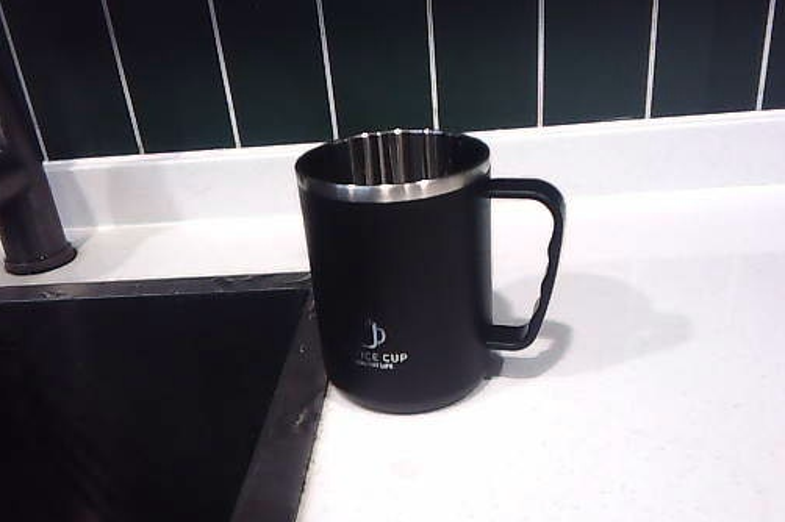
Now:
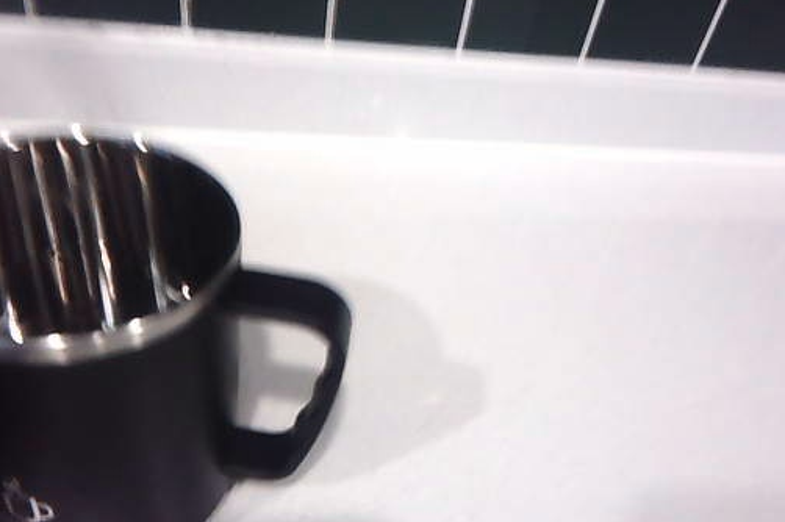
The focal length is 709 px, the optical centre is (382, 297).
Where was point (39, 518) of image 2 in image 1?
[376, 343]
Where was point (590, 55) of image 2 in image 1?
[765, 103]
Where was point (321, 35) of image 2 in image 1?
[532, 124]
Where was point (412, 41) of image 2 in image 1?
[605, 116]
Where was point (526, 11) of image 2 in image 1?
[699, 77]
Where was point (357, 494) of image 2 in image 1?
[587, 380]
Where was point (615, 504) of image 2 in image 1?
out of view
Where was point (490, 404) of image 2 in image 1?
[697, 333]
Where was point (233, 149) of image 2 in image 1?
hidden
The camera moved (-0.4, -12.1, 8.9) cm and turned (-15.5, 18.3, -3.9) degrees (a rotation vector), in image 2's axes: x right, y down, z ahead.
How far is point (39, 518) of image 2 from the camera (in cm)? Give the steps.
In image 1: (376, 343)
Lens distortion: small
Without the rotation = (376, 343) rotated by (15.5, -18.3, 3.9) degrees = (140, 136)
Parallax in y = 136 - 518 = -382 px
Pixels from centre = 136 - 297 = -161 px
Depth = (focal length · move down - pixels from centre · move ahead) / parallax = (709 · (-12.1) - (-161) · 8.9) / (-382) = (-8578.9 - (-1432.9)) / (-382) = -7146 / (-382) = 18.7 cm
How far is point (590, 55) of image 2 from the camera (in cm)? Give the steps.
In image 1: (765, 103)
Lens distortion: small
Without the rotation = (765, 103) rotated by (15.5, -18.3, 3.9) degrees = (550, -68)
Parallax in y = -68 - 55 = -123 px
Pixels from centre = -68 - 297 = -365 px
Depth = (focal length · move down - pixels from centre · move ahead) / parallax = (709 · (-12.1) - (-365) · 8.9) / (-123) = (-8578.9 - (-3248.5)) / (-123) = -5330.4 / (-123) = 43.3 cm
